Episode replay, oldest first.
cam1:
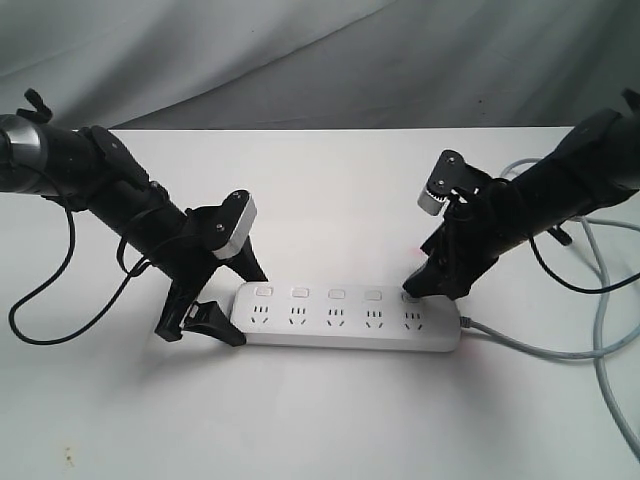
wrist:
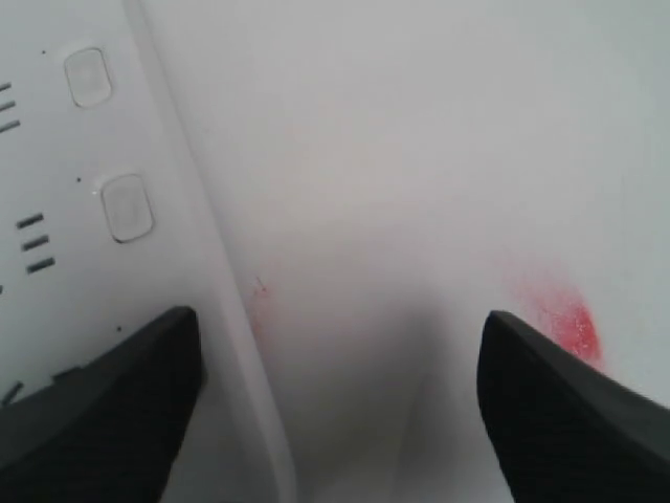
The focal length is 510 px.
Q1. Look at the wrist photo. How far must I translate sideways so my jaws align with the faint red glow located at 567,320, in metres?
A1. right: 0.063

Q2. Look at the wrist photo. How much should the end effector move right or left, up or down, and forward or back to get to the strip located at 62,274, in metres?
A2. left: 0.067; up: 0.019; forward: 0.015

